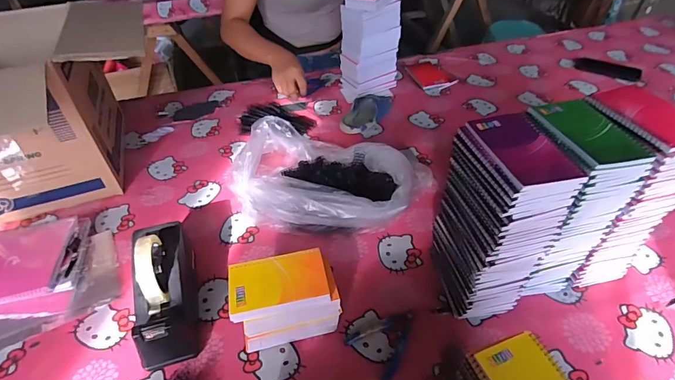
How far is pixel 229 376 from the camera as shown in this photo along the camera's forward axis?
22.24 inches

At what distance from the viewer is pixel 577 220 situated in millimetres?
499

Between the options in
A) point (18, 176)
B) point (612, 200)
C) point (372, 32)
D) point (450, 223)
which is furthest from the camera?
point (372, 32)

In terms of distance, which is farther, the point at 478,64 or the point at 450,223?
the point at 478,64

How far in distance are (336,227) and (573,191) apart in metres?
0.39

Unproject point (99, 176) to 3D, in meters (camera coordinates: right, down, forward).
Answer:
(-0.483, -0.028, 0.815)

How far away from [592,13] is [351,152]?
188.4 cm

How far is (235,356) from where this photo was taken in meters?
0.59

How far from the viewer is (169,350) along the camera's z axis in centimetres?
54.9

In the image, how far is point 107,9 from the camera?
86.7 centimetres

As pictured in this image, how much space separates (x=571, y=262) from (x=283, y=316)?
0.44 m

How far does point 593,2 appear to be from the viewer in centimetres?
198.9

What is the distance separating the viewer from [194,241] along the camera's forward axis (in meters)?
0.75

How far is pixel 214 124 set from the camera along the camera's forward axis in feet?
3.47

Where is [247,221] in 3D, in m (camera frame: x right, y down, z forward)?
(-0.177, 0.062, 0.787)

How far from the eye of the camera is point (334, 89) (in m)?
1.17

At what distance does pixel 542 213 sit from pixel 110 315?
25.86 inches

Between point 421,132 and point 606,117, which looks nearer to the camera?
point 606,117

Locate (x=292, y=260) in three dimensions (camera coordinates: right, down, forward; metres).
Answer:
(-0.064, 0.100, 0.566)

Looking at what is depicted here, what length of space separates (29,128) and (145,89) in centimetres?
160.7

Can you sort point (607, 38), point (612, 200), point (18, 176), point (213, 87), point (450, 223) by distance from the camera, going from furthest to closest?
point (607, 38) → point (213, 87) → point (18, 176) → point (450, 223) → point (612, 200)

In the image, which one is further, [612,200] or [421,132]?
[421,132]

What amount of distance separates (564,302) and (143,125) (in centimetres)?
103.1
